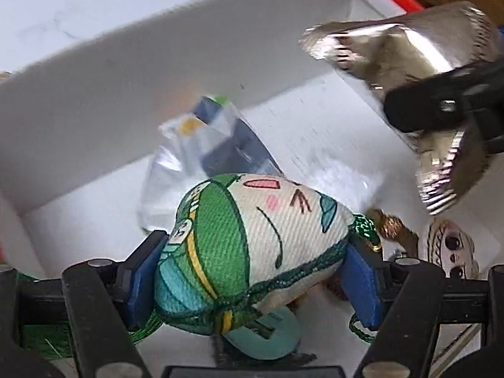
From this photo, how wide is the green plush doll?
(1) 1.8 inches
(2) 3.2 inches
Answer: 1
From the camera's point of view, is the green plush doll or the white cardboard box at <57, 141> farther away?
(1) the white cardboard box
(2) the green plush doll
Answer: 1
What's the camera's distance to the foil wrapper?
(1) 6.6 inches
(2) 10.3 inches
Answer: 1
